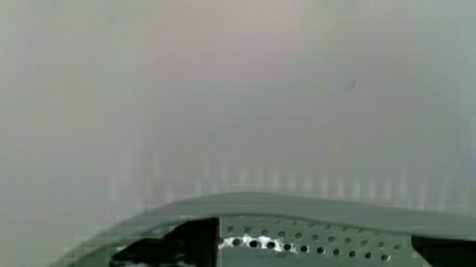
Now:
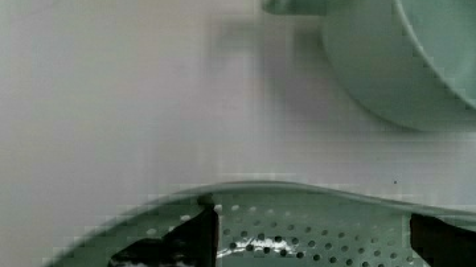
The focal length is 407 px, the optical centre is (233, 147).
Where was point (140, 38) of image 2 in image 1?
out of view
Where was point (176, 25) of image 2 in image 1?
out of view
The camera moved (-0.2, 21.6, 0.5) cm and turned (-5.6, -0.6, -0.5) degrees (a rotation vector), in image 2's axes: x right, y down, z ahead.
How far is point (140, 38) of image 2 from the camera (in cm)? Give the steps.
In image 1: out of view, so can't triangulate
Depth by eye ≈ 20.1 cm
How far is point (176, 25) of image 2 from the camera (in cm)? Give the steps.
In image 1: out of view, so can't triangulate
Depth by eye ≈ 20.3 cm
